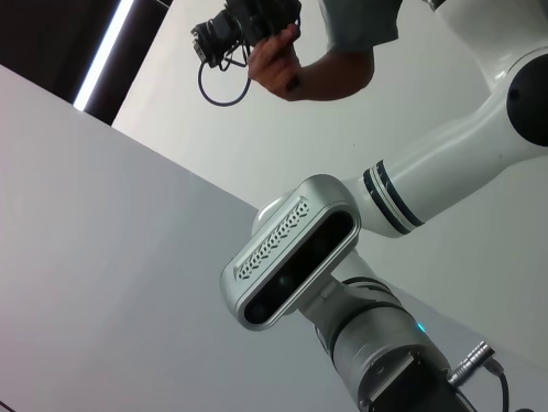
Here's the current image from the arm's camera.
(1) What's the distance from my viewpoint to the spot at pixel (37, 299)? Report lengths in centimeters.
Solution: 96 centimeters
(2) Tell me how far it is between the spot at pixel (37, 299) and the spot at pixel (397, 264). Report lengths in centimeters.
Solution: 112 centimeters
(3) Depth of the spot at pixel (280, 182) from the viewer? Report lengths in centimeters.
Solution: 195 centimeters
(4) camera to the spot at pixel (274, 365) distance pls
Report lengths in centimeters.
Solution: 91 centimeters
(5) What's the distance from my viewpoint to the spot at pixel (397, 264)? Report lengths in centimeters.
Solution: 185 centimeters
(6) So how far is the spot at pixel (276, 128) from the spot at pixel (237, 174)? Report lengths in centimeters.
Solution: 18 centimeters
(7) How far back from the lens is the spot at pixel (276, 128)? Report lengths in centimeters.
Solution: 198 centimeters
